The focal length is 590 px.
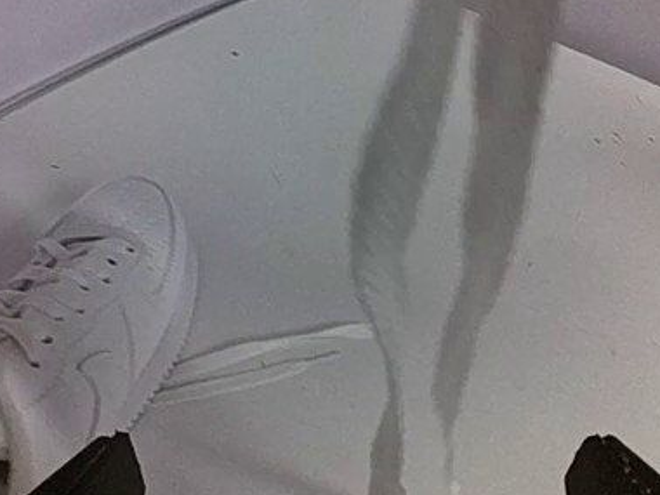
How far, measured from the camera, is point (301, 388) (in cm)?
30.2

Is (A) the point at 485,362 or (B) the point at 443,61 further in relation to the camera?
(B) the point at 443,61

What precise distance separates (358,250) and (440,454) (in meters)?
0.143

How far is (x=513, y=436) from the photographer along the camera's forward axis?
284 mm

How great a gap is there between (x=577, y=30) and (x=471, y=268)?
0.392 metres

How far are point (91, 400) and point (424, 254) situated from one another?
9.13 inches

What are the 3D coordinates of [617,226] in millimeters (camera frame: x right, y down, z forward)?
(207, -11, 393)

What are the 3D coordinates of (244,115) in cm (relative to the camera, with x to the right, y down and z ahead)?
(-7.1, -10.7, 47.3)

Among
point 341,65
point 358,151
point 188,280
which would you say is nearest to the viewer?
point 188,280

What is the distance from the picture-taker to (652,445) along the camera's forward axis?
0.902ft

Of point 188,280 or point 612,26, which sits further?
point 612,26

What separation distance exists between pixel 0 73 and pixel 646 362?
0.561 m

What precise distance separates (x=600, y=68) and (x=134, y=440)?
0.559 m

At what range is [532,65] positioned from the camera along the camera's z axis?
22.11 inches

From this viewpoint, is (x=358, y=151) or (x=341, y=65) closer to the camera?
(x=358, y=151)

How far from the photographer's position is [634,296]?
1.140 ft

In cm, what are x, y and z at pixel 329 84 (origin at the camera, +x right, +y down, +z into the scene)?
(-0.1, -14.5, 51.5)

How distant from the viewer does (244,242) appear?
0.374 metres

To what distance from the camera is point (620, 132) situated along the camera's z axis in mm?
479

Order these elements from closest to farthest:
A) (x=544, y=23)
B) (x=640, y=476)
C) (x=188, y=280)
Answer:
(x=640, y=476) → (x=188, y=280) → (x=544, y=23)

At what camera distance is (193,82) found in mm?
508

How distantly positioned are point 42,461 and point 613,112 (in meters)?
0.530

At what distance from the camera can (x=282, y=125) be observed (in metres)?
0.465
